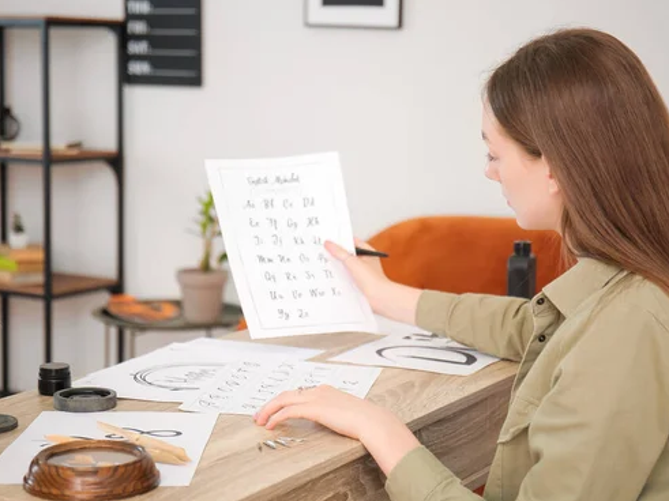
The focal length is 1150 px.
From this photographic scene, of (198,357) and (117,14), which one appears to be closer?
(198,357)

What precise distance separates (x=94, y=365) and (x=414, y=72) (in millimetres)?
1747

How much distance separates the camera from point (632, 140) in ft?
4.75

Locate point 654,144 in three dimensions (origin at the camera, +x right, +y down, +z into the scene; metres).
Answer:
(0.41, -0.13, 1.46)

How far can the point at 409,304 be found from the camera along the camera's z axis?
2.19 meters

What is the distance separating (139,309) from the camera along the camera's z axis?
3871mm

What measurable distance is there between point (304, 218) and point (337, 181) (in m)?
0.09

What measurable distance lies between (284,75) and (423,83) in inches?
20.2

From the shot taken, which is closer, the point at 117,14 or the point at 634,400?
the point at 634,400

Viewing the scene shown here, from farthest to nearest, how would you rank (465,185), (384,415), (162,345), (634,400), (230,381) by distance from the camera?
(162,345)
(465,185)
(230,381)
(384,415)
(634,400)

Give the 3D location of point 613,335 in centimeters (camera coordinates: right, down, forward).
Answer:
(34, 10, 138)

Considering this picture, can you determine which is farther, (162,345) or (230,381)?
(162,345)

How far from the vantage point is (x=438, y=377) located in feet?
6.53

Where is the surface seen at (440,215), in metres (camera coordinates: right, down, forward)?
(0.33, -0.11, 3.54)

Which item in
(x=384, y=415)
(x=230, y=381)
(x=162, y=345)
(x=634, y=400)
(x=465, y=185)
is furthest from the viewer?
(x=162, y=345)

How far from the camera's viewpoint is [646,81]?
1.49 meters

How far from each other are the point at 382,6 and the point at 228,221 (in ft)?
5.59

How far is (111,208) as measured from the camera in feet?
13.9

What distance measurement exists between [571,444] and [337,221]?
859 mm

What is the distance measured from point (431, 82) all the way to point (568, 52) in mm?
2053

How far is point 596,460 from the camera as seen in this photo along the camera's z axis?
1339 mm

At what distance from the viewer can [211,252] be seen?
4.08 m

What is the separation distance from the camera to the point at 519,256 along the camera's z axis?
2.64 metres
